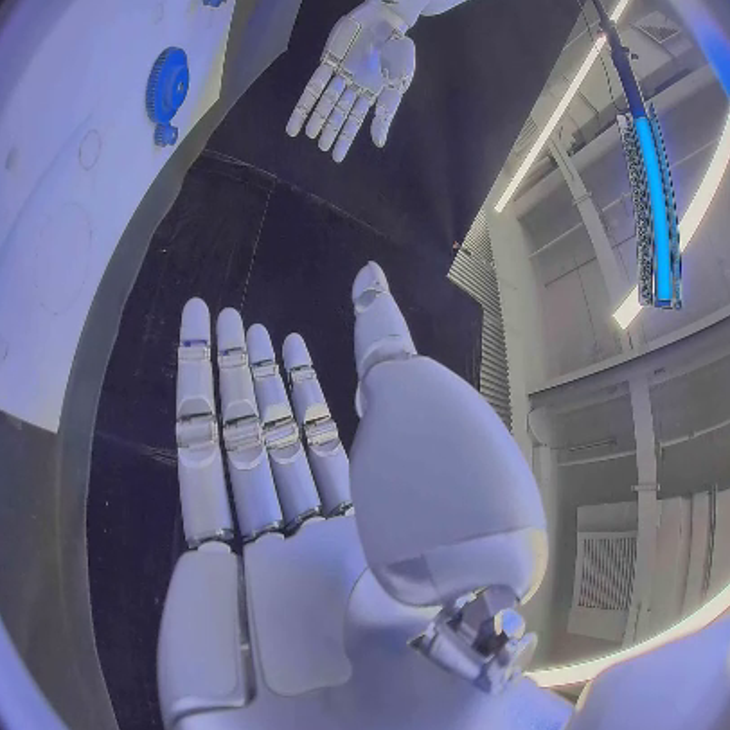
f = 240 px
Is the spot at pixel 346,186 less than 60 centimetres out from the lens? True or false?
false

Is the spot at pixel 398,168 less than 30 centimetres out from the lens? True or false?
false

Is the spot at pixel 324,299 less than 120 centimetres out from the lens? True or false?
true

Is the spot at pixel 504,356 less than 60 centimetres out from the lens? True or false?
false

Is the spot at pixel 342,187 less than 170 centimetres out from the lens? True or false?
true

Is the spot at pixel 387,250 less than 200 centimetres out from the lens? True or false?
true

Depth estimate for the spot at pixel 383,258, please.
approx. 94.6 centimetres

